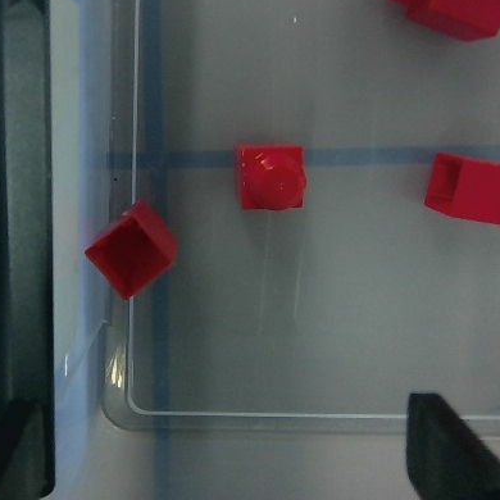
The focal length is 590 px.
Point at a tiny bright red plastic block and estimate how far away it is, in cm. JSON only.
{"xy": [136, 249], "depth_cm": 28.9}
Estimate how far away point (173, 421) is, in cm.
35.9
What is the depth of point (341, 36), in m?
0.328
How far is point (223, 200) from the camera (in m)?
0.342
